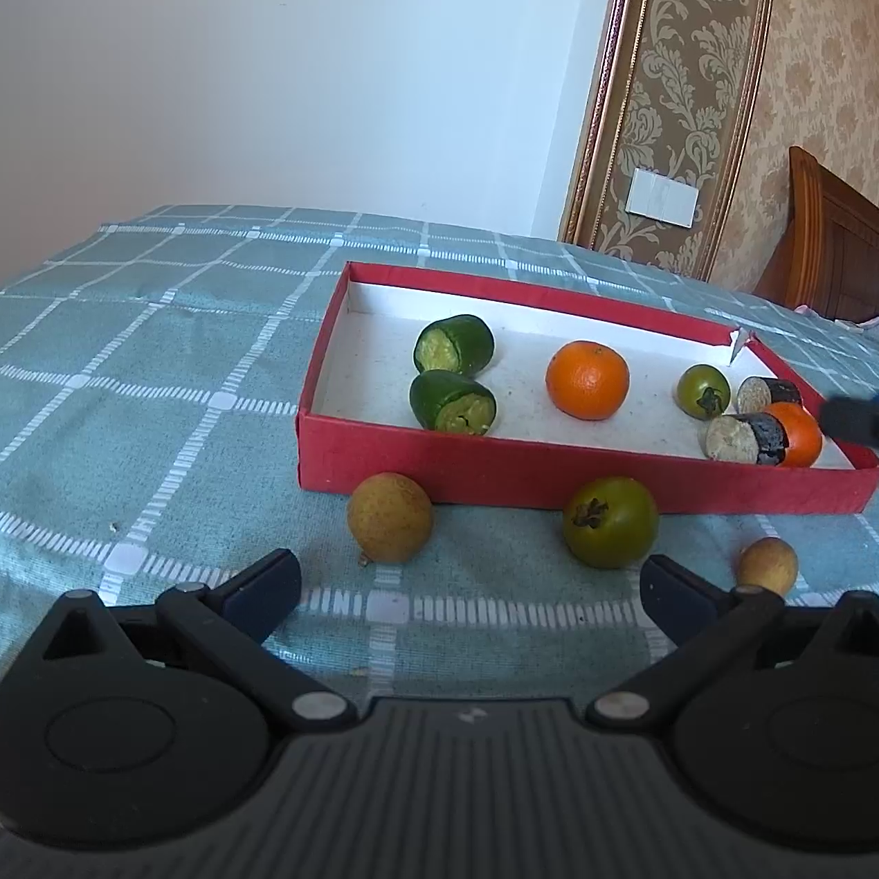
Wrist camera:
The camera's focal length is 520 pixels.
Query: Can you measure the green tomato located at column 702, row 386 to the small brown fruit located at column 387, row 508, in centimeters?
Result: 20.9cm
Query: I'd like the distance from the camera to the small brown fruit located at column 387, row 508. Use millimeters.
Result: 154mm
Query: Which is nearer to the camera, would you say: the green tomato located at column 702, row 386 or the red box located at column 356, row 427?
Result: the red box
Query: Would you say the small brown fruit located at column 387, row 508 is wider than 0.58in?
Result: yes
